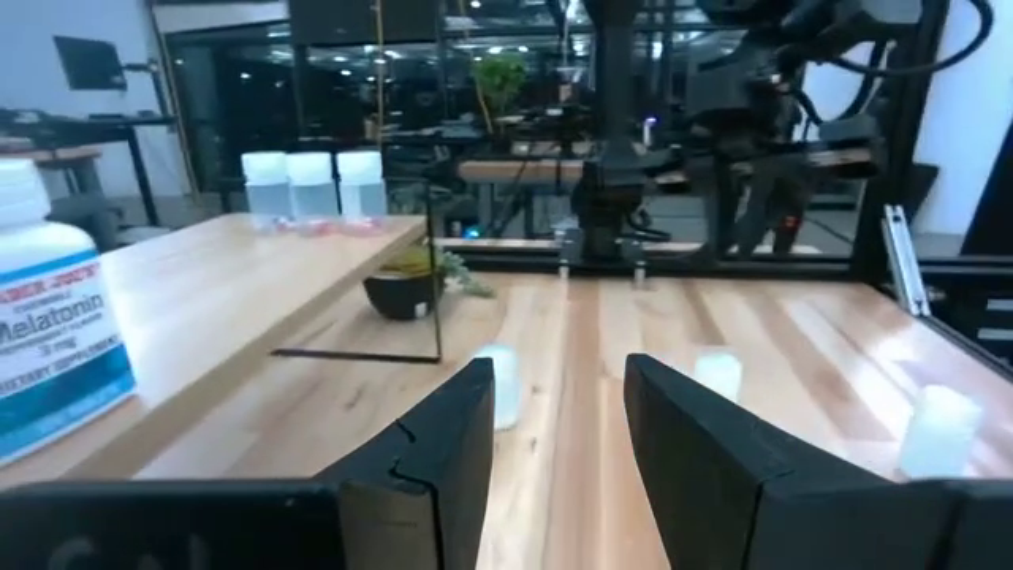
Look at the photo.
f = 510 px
the white bottle at pixel (360, 163) width, estimated ... 3.4 cm
the round cap at pixel (22, 189)/the white bottle at pixel (360, 163) farther from lens ... the white bottle
the white bottle at pixel (360, 163) long side ... 5.1 cm
